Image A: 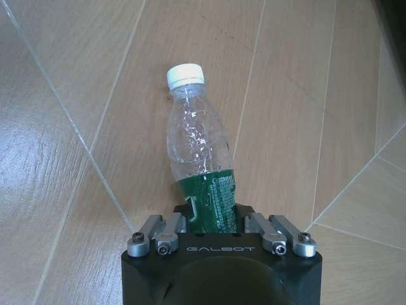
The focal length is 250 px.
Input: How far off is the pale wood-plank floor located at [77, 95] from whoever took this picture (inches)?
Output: 8.3 inches
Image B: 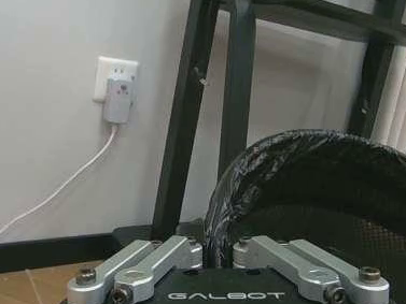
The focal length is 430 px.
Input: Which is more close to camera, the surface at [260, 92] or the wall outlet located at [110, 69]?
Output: The wall outlet located at [110, 69]
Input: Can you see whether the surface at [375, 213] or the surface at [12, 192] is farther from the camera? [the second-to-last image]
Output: The surface at [375, 213]
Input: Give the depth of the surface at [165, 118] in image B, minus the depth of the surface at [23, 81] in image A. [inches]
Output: 28.2 inches
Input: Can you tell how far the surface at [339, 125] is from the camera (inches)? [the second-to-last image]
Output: 14.7 inches
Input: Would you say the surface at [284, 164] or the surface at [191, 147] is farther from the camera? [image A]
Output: The surface at [284, 164]
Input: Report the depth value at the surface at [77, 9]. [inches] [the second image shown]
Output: 29.1 inches
